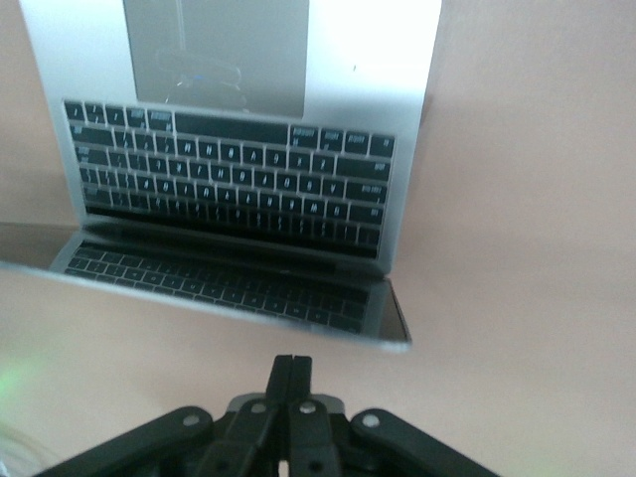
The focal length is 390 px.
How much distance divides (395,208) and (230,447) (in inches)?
9.29

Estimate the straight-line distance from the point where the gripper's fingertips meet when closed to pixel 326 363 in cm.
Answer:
24.3

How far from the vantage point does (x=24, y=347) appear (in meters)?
0.48

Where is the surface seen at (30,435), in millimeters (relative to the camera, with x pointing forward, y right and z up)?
(575, -437, -295)

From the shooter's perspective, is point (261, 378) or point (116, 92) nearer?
point (116, 92)

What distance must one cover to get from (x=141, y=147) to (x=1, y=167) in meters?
0.16

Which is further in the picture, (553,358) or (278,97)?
(553,358)

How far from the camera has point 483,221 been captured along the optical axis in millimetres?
301

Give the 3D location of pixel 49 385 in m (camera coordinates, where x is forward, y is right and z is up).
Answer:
(0.506, -0.361, -0.193)

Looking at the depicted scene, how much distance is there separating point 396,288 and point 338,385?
138mm

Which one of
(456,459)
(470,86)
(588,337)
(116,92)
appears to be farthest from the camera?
(588,337)

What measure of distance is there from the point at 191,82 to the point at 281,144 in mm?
81

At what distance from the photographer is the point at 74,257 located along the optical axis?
0.34 metres

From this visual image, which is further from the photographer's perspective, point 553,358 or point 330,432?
point 553,358

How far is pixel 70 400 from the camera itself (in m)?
0.52

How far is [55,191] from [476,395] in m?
0.45

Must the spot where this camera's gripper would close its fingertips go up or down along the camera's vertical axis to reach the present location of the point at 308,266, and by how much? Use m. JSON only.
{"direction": "up", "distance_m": 0.036}

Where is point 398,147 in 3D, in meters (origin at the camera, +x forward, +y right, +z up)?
(0.280, 0.057, 0.067)

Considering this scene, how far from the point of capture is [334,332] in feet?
0.91

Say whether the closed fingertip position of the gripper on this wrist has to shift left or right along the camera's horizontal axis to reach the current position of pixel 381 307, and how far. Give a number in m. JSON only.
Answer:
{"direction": "right", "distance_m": 0.059}

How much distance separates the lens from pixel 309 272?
338 millimetres

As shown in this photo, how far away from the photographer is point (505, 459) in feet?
1.36

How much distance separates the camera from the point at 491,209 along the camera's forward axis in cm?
29.6

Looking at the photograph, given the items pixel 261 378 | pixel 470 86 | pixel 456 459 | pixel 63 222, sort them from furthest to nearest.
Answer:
pixel 261 378, pixel 63 222, pixel 470 86, pixel 456 459

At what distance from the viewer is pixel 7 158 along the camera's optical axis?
1.153 feet

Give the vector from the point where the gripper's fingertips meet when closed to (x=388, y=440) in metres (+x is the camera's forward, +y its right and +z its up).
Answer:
(-0.064, 0.029, 0.007)

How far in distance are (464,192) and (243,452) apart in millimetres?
256
